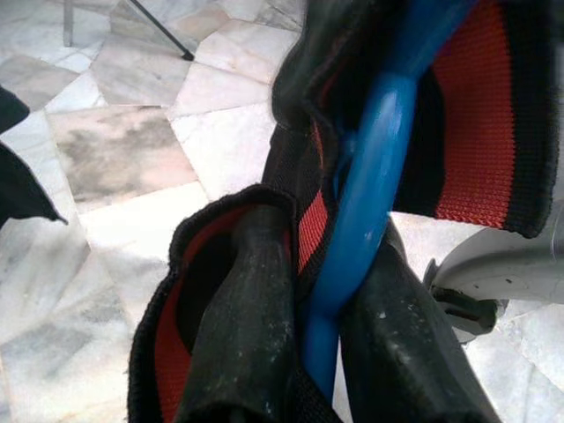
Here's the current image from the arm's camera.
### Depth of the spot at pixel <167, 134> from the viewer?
Approx. 1.017m

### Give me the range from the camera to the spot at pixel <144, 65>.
Approx. 1.136m

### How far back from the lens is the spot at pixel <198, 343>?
Approx. 0.058m

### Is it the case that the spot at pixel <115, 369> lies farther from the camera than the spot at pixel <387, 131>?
Yes

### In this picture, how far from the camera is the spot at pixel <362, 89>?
Approx. 0.065m

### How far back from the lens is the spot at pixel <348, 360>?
Approx. 0.063m

